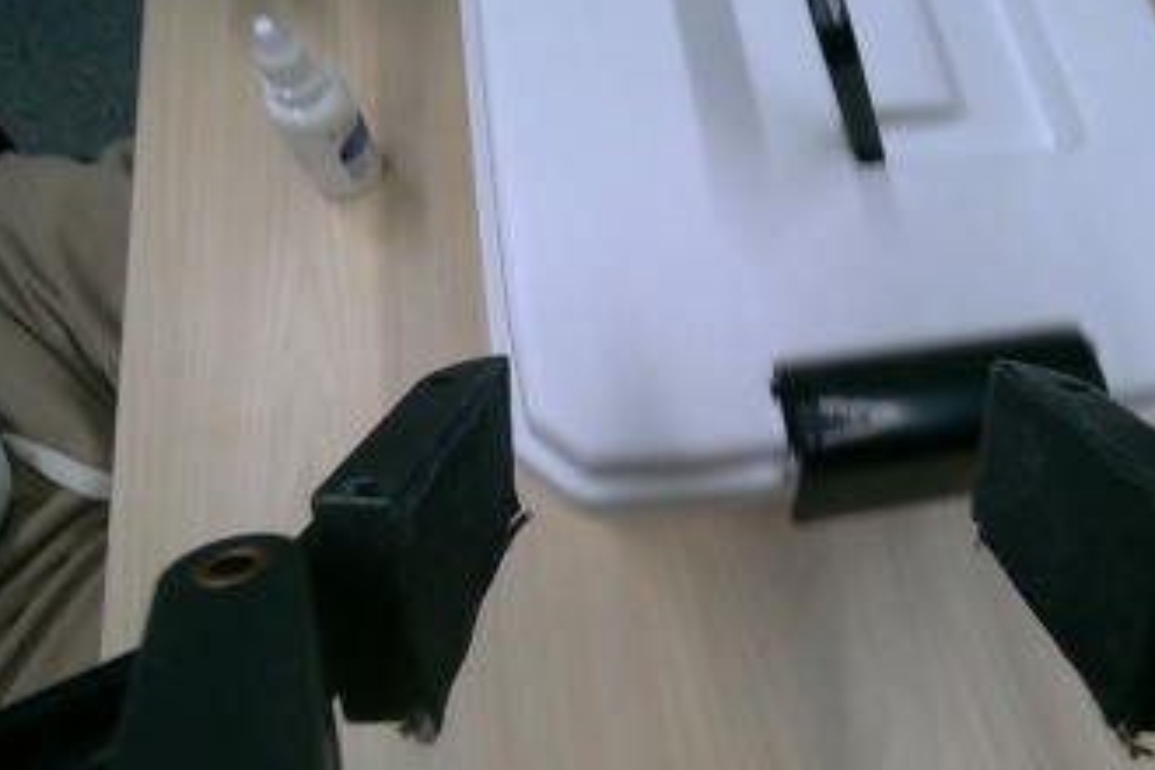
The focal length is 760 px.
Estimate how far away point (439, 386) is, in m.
0.090
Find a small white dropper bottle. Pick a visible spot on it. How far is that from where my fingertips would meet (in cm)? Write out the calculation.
Where the fingertips would meet: pixel (731, 394), depth ≈ 11.2 cm
Small white dropper bottle: pixel (309, 96), depth ≈ 27.0 cm
Forward = object depth − fingertip depth = 27.0 − 11.2 = 15.8 cm
Right of the fingertips ≈ -13.8 cm
Down from the fingertips ≈ -9.7 cm
Total distance = √(forward² + right² + down²) = √(15.8² + (-13.8)² + (-9.7)²) = 23.1 cm
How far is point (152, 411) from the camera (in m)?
0.290
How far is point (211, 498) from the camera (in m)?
0.280
